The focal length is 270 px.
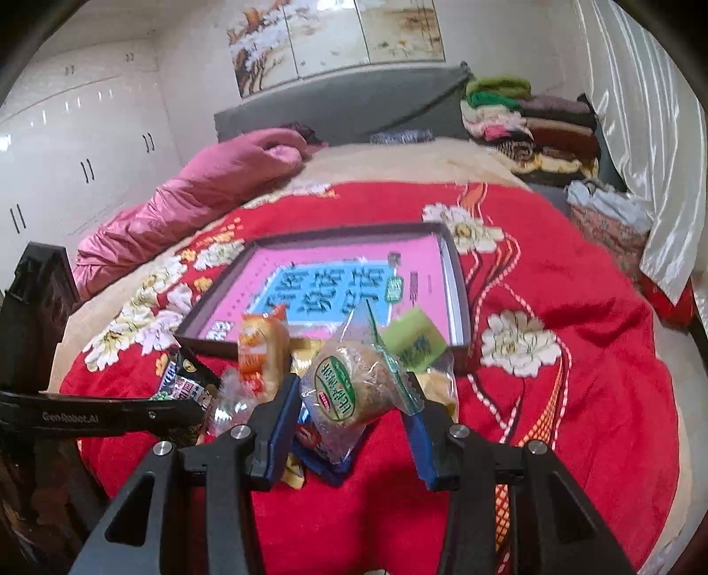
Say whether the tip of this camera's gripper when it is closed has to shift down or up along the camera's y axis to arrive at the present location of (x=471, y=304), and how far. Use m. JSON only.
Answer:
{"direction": "up", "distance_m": 0.041}

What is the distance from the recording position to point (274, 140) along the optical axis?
1.124m

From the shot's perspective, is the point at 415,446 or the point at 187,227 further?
the point at 187,227

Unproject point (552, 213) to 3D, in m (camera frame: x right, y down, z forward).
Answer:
(0.384, -0.183, 0.391)

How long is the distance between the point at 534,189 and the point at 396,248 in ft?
4.535

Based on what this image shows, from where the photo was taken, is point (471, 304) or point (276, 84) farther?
point (276, 84)

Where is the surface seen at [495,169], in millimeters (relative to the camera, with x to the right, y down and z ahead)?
(491, -477, 738)

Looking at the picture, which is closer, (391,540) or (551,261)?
(391,540)

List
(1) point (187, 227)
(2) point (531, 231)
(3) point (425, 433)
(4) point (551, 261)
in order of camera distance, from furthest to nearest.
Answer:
(1) point (187, 227) → (2) point (531, 231) → (4) point (551, 261) → (3) point (425, 433)

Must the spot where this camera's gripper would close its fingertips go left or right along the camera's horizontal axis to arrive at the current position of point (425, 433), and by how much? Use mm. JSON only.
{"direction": "right", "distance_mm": 22}

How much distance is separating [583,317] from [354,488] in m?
0.272

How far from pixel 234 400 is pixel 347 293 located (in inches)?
6.93

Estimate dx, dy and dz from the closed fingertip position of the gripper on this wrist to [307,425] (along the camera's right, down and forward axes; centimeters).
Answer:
(-2.8, 3.5, 2.7)

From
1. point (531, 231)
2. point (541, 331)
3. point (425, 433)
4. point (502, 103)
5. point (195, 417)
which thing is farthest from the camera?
point (502, 103)

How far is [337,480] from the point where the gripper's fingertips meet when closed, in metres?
0.087

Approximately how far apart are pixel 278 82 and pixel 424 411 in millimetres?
2654

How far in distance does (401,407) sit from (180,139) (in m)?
3.285

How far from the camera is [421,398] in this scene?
0.094m

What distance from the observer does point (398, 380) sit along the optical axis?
94mm

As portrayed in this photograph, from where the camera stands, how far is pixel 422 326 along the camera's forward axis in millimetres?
187

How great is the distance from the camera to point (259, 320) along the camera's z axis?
0.206 meters

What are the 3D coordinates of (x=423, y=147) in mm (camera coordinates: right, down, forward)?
(387, -867, 1228)

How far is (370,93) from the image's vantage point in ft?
5.094

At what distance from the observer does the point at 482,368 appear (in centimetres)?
19.5

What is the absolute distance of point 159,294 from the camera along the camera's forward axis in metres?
0.375

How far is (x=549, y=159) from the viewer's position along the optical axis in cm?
107.3

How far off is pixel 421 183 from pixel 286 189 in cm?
45.5
